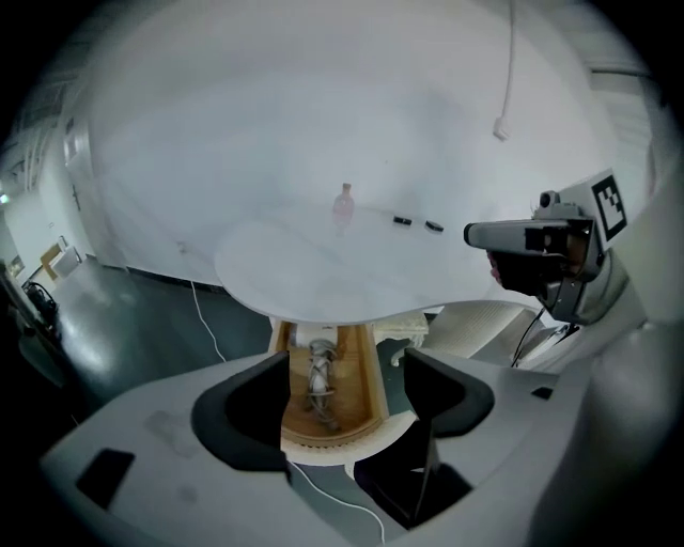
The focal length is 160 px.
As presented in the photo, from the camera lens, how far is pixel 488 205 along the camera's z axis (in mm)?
654

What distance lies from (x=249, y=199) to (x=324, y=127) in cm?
46.2

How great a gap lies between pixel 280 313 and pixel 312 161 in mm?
639

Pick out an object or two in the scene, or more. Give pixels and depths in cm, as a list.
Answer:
- open wooden drawer [363,397]: 31.3 cm
- round white table [352,267]: 31.6 cm

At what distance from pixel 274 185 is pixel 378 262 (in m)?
0.61

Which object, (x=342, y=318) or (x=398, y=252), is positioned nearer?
(x=342, y=318)

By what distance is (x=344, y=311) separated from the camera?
0.23 m

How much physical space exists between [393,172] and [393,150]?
93 mm

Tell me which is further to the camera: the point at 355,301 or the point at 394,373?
the point at 394,373

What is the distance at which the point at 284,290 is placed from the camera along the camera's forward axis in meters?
0.24

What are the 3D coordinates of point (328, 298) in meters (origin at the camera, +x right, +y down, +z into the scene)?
(-0.025, 0.040, 0.243)

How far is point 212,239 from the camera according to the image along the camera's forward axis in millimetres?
785

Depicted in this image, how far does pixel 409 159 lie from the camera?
57.0 centimetres

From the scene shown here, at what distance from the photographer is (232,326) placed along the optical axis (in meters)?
0.89

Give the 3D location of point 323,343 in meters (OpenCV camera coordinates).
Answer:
(-0.049, 0.163, 0.351)

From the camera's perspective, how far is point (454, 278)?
35.4 cm

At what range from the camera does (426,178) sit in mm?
612

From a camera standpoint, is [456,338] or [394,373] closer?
[456,338]
